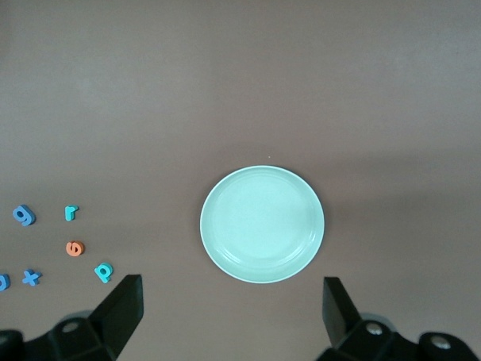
[request] How far forward along the approach axis does the blue plate at column 263, row 217 sit relative to the gripper's fingertips? (in millimetres) Roughly is fine. Use a full sentence.
[reply] The approach-axis offset between the TCP and the blue plate at column 263, row 217 is 340 millimetres.
[request] How big is the sideways gap from the hand to the blue plate at column 263, row 217, and which way? (in millimetres) Roughly is fine. Use a full sentence.
[reply] The side-to-side move that centers the gripper on the blue plate at column 263, row 217 is 27 millimetres right.
